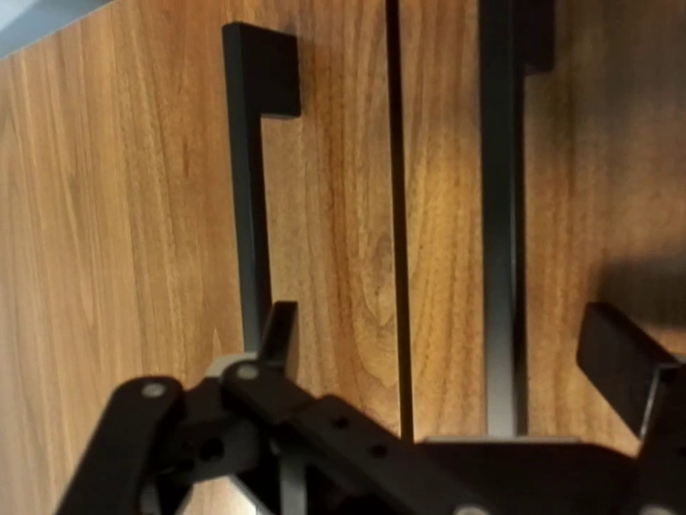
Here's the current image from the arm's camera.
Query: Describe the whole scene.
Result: A robot gripper is in front of two wood-grain panels that look like cabinet doors, separated by a narrow dark gap. Each panel has a long black bar handle, and the gripper's dark fingers reach in from the bottom of the view.
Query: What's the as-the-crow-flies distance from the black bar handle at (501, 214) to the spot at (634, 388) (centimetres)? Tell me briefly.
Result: 5.5 centimeters
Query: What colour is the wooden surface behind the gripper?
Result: Warm brown
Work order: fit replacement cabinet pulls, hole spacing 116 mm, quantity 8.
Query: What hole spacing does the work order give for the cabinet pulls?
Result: The work order gives a hole spacing of 116 mm.
